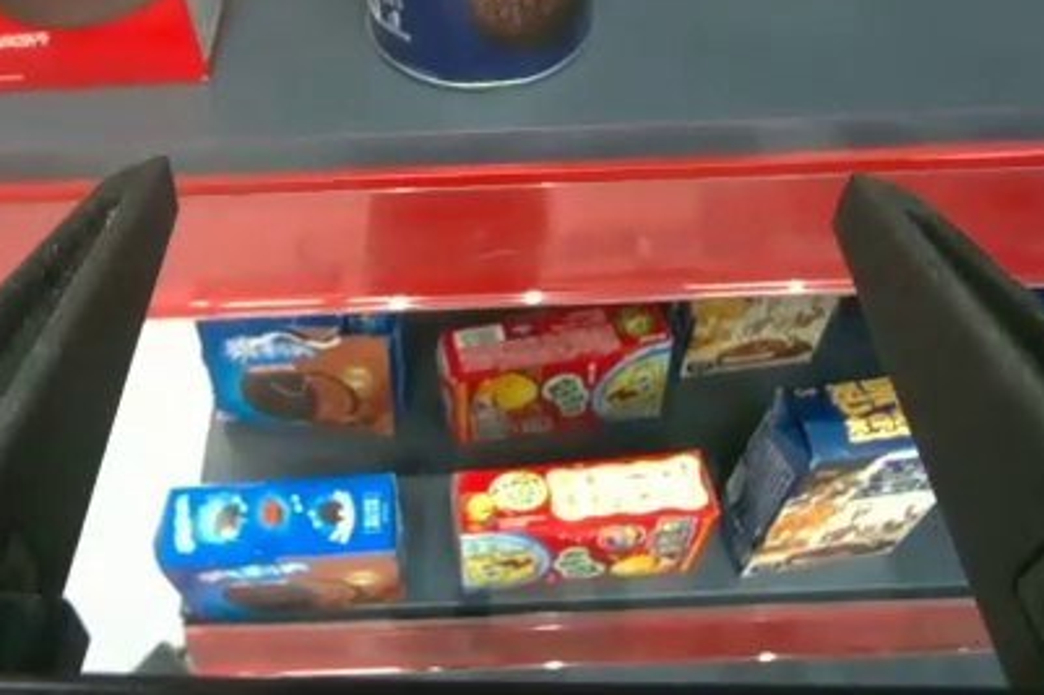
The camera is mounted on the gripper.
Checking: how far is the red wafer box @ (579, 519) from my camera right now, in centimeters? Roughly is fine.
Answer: Approximately 47cm.
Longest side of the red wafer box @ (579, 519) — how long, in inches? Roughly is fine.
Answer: Roughly 6in.
